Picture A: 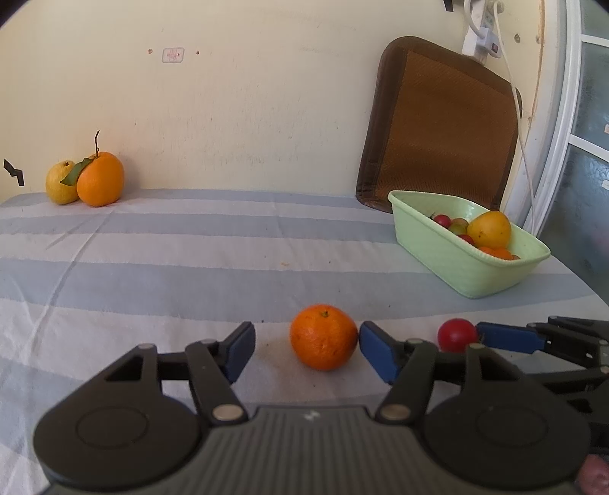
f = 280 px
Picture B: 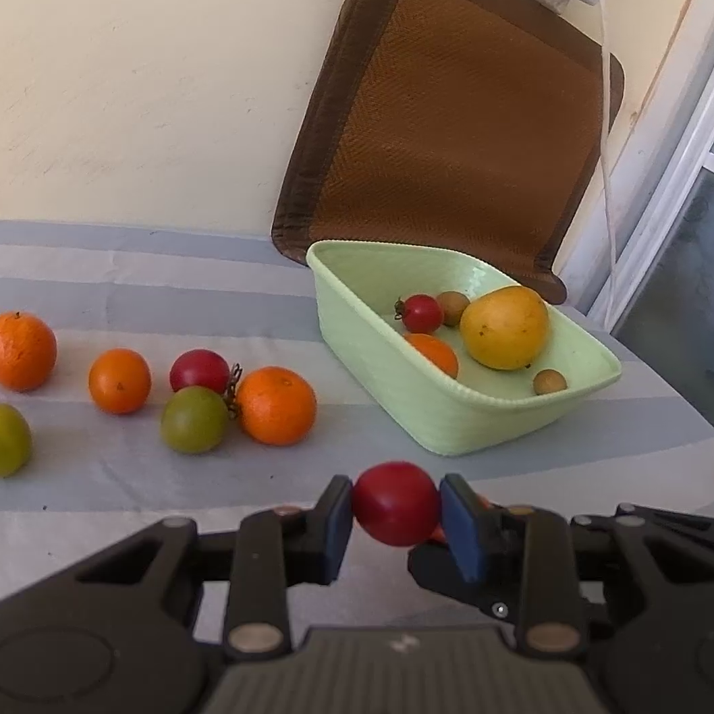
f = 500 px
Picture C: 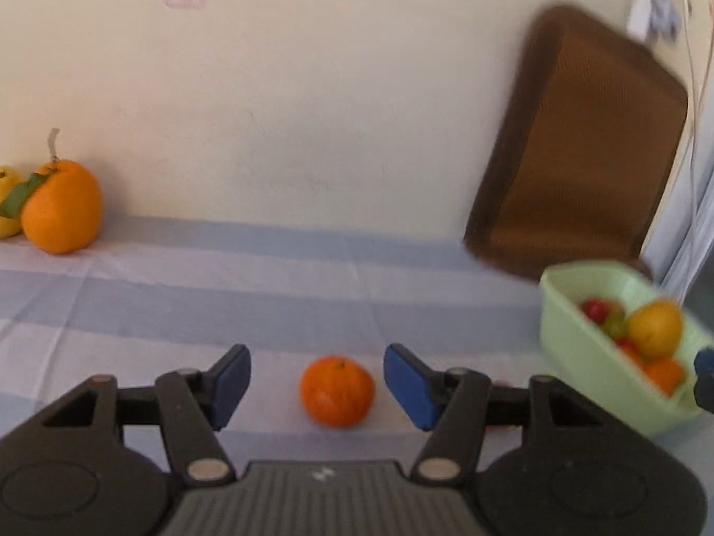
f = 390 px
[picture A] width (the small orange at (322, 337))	39 mm
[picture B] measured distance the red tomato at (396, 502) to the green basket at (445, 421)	105 mm
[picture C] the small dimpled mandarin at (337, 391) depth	181 mm
